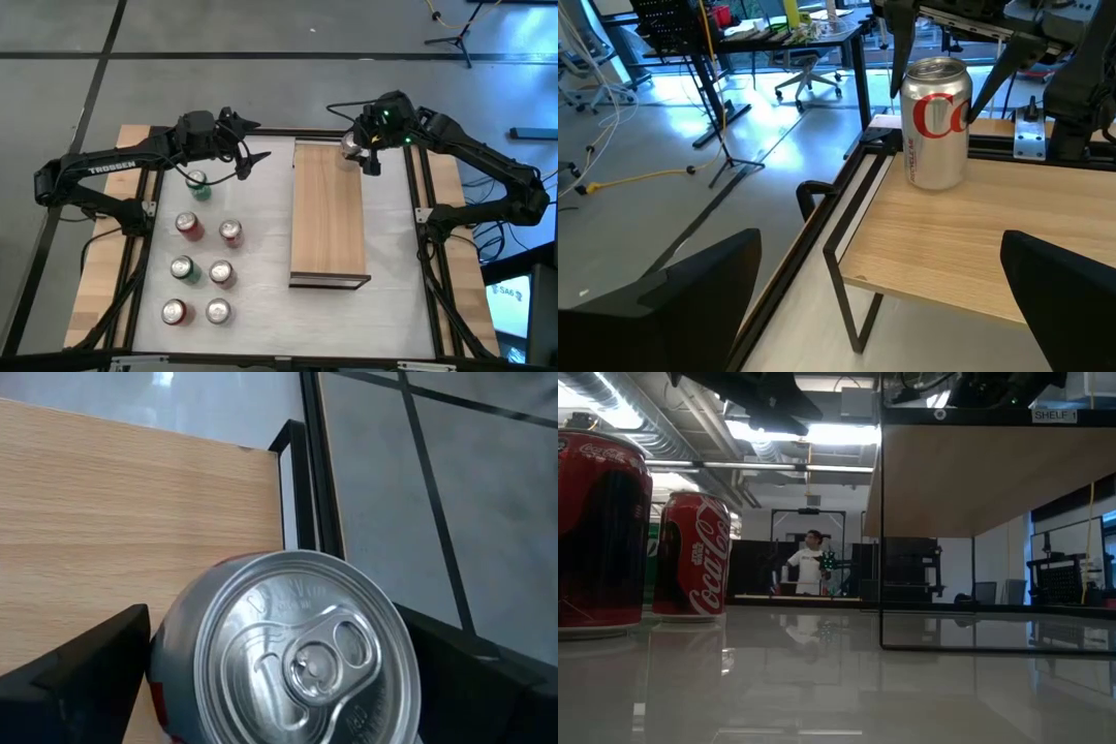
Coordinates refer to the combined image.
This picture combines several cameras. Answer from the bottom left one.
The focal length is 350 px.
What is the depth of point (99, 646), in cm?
7.5
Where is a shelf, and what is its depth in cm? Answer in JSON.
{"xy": [48, 500], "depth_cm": 19.5}
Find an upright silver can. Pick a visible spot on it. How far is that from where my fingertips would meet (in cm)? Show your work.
Where the fingertips would meet: at (263, 623), depth ≈ 10.9 cm
Upright silver can: at (290, 657), depth ≈ 7.8 cm
Forward = object depth − fingertip depth = 7.8 − 10.9 = -3.1 cm
Right of the fingertips ≈ 0.3 cm
Down from the fingertips ≈ 0.2 cm
Distance = √(forward² + right² + down²) = √((-3.1)² + 0.3² + 0.2²) = 3.1 cm
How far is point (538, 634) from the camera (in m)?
1.71
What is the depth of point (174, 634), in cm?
8.8
